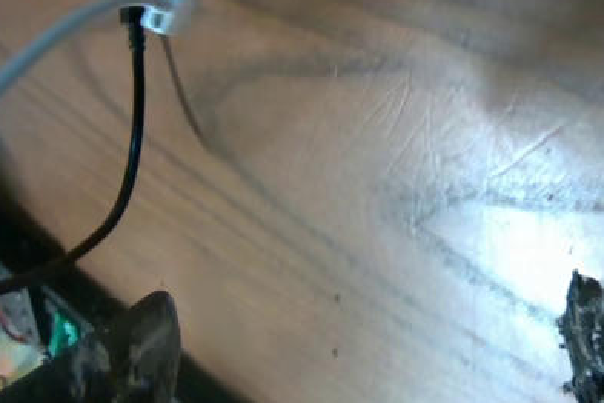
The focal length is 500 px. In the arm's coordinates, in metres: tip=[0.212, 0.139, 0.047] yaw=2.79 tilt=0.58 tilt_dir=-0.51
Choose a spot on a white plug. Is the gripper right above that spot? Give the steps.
White plug: pixel (166, 23)
Spot straight below the gripper: (477, 213)
Offset right in the picture: about -0.131 m
Offset up in the picture: about 0.048 m
Picture right, in the arm's axes = (cos(yaw), sin(yaw)) = (cos(2.79), sin(2.79)) = (-0.939, 0.344)
Picture up, in the arm's axes = (-sin(yaw), cos(yaw)) = (-0.344, -0.939)
Move = offset right * picture right + offset up * picture up = -0.131 * (-0.939, 0.344) + 0.048 * (-0.344, -0.939) = (0.106, -0.090) m
New position = tip + move = (0.212, 0.139) + (0.106, -0.090) = (0.318, 0.049) m
Distance to move = sqrt(0.106^2 + (-0.090)^2) = 0.139 m
Lined up (within 0.02 m)? 0.139 >= 0.02, so no
